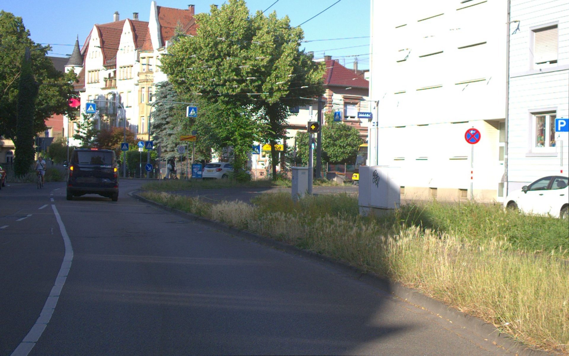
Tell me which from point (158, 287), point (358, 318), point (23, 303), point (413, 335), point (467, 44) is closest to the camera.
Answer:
point (413, 335)

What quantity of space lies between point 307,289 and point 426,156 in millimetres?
33046

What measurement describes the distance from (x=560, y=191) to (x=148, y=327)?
1969 centimetres

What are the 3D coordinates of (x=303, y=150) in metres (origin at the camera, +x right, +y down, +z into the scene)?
(1.50, -1.70, 72.94)

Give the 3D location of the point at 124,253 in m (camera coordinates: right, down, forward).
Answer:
(-2.63, 1.31, 16.88)

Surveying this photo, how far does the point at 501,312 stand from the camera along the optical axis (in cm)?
866

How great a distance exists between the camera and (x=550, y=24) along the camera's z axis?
1394 inches

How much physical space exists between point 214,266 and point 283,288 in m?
2.80

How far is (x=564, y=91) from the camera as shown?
3452 centimetres

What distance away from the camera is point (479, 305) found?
934 centimetres

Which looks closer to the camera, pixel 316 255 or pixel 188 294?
pixel 188 294

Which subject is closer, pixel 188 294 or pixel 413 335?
pixel 413 335

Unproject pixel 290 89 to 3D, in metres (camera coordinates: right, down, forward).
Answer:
(0.50, -5.35, 64.45)

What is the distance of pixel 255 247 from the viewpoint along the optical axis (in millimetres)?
18285

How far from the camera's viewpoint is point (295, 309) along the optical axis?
34.2 feet

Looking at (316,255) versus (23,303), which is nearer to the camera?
(23,303)

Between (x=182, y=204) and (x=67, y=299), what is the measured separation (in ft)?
68.7

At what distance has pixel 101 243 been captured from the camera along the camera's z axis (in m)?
19.0

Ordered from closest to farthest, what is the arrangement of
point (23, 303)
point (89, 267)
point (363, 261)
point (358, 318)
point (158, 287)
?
point (358, 318) → point (23, 303) → point (158, 287) → point (363, 261) → point (89, 267)

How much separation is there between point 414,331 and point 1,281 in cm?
626

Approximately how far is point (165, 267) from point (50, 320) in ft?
16.2

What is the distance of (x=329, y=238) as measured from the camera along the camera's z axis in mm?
15777

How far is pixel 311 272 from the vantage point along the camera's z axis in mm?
13916
